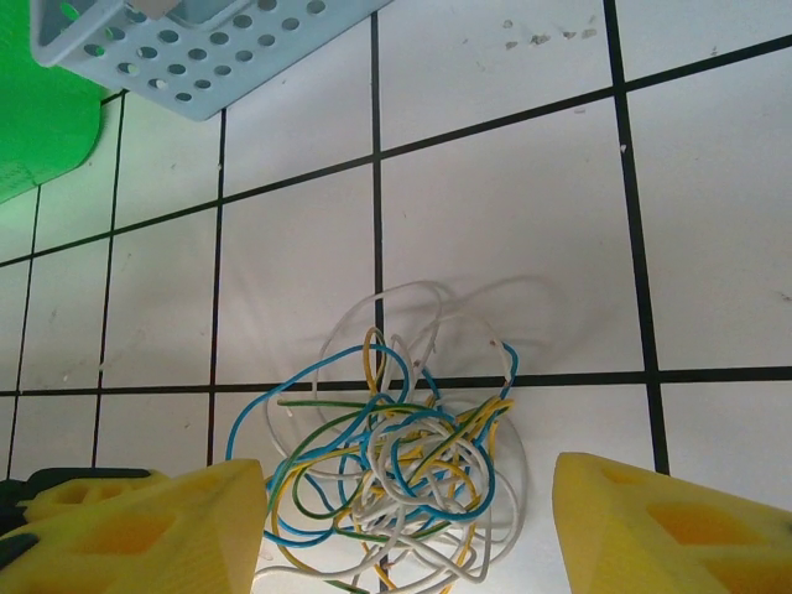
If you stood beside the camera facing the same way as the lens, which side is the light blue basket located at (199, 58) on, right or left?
left
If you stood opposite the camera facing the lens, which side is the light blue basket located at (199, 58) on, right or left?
right
